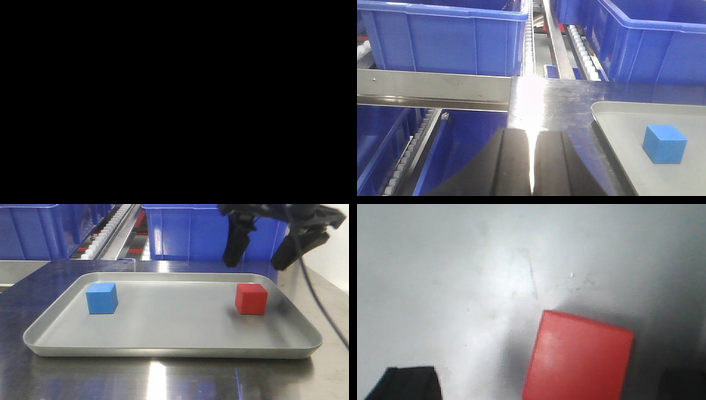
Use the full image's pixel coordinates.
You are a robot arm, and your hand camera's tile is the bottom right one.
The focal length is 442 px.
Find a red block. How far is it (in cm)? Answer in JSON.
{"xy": [578, 365], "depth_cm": 16.4}
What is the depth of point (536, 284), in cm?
19.7
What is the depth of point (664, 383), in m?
0.12
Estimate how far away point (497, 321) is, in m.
0.20
